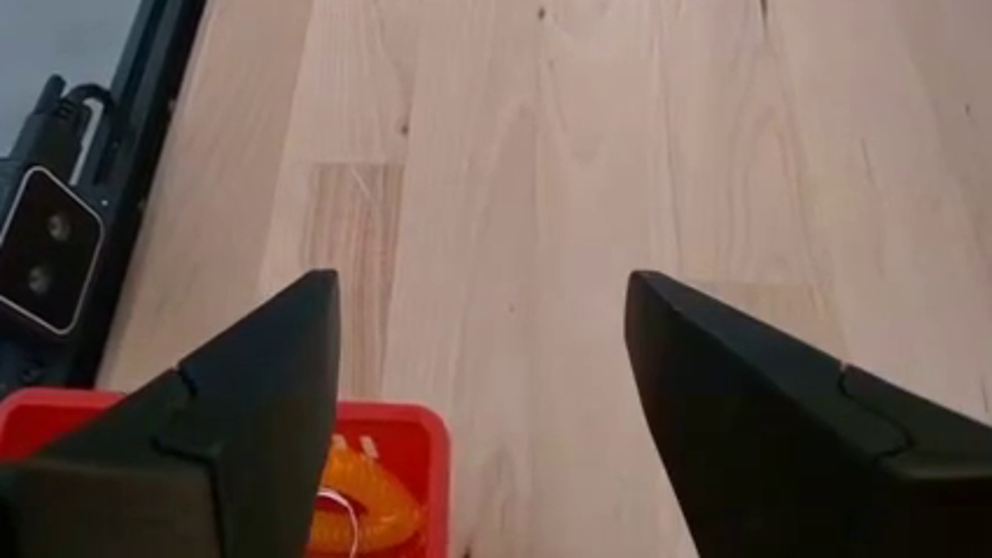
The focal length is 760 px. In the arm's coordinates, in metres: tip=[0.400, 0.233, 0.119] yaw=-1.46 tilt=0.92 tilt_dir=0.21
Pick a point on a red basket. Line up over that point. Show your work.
Red basket: pixel (395, 433)
Going straight down, the gripper lands at: (514, 473)
Error right in the image ≈ -0.027 m
Error up in the image ≈ 0.000 m
Image right, in the arm's axes = (cos(yaw), sin(yaw)) = (cos(-1.46), sin(-1.46)) = (0.111, -0.994)
Image up, in the arm's axes = (-sin(yaw), cos(yaw)) = (0.994, 0.111)
Move = error right × image right + error up × image up = -0.027 × (0.111, -0.994) + 0.000 × (0.994, 0.111) = (-0.003, 0.027) m
Goal = tip + move = (0.400, 0.233) + (-0.003, 0.027) = (0.397, 0.260) m
Distance to move = √((-0.003)² + 0.027²) = 0.027 m
Lined up before the move (within 0.02 m)? 0.027 ≥ 0.02, so no
